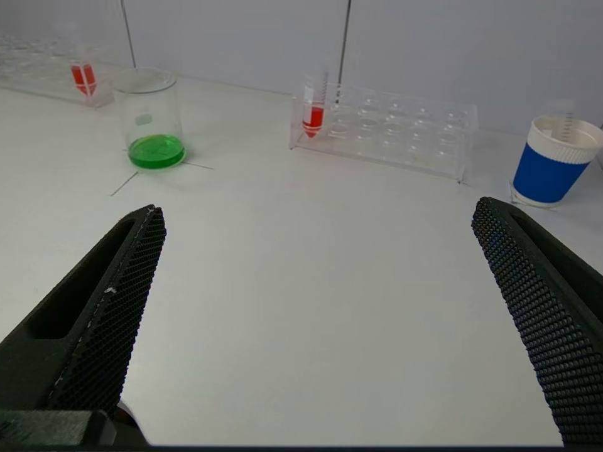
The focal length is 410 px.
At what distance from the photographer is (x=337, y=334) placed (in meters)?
0.35

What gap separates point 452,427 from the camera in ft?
0.96

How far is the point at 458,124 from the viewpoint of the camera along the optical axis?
20.28 inches

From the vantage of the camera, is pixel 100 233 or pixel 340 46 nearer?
pixel 100 233

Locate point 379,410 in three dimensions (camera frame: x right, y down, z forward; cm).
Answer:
(5.7, 13.5, 29.9)

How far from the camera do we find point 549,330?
3.52 inches

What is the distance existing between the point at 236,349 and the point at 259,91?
51.1 centimetres

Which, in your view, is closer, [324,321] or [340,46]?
[324,321]

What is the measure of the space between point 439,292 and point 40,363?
14.52 inches

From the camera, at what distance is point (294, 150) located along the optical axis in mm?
570

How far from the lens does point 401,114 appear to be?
542mm

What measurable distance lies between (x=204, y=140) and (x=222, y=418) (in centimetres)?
39.8

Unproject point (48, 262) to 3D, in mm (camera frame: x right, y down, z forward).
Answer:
(-246, 36, 386)

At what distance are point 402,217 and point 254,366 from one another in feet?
0.81

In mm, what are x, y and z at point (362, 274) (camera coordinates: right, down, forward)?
(59, 47, 401)

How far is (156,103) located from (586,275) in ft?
1.49

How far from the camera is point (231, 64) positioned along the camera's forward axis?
72.0cm

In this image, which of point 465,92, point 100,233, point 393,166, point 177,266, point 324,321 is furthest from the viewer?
point 465,92

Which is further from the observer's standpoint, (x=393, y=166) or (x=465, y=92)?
(x=465, y=92)

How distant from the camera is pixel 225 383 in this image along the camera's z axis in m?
0.31

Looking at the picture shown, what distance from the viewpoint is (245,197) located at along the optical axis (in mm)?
483

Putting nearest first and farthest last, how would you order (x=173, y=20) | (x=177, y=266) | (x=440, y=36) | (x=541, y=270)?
1. (x=541, y=270)
2. (x=177, y=266)
3. (x=440, y=36)
4. (x=173, y=20)

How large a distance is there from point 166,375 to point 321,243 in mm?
200
